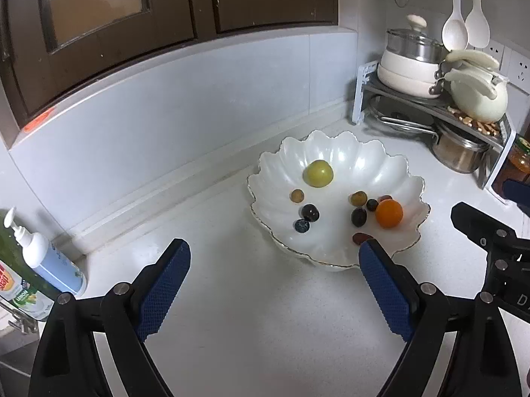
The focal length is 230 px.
Find the depth of the white scalloped plate seen at (361, 165). In metres, please. Digits only.
=> 0.422
Hey, how wide's the yellow-green round fruit seen at (317, 174) (metres)? Digits only.
=> 0.049
Depth-wise, which is further back, the orange fruit seen at (389, 213) or the yellow-green round fruit seen at (317, 174)?
=> yellow-green round fruit
